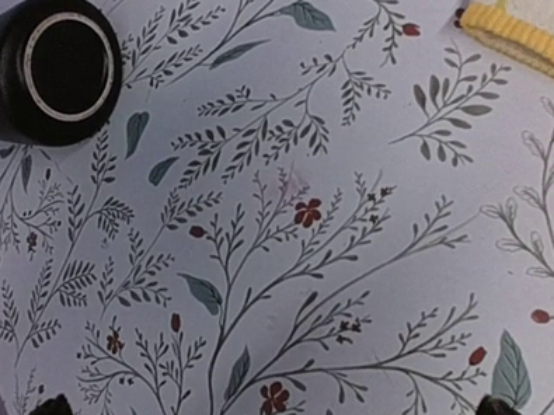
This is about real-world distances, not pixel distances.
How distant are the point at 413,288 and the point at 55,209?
245 mm

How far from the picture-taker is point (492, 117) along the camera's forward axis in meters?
0.200

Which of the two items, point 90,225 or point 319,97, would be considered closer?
point 319,97

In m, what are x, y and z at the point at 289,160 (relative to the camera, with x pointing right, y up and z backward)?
(0.006, 0.024, -0.240)

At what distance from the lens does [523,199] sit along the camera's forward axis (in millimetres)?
186

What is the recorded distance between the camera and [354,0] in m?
0.246

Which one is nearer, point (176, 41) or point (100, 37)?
point (100, 37)

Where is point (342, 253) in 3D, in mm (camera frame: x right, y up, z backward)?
(30, -21, -217)

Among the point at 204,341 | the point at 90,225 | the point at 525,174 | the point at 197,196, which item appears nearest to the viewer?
the point at 525,174

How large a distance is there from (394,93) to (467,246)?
8.2 cm

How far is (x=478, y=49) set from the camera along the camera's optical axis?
20.9cm

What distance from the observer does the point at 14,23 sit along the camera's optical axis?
9.13 inches

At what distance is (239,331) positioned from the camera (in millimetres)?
230

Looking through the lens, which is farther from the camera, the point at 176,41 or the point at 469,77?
the point at 176,41

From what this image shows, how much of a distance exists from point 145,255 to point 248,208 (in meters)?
0.071

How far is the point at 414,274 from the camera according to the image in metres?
0.200

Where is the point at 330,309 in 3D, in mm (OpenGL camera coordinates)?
(24, -46, -213)

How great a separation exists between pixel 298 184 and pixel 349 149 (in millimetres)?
31

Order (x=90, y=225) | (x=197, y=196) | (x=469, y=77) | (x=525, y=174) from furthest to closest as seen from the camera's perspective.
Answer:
(x=90, y=225)
(x=197, y=196)
(x=469, y=77)
(x=525, y=174)

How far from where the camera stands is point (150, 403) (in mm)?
243

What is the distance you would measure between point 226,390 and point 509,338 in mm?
135

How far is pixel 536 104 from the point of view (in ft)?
0.627

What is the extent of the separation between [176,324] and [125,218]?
75 mm
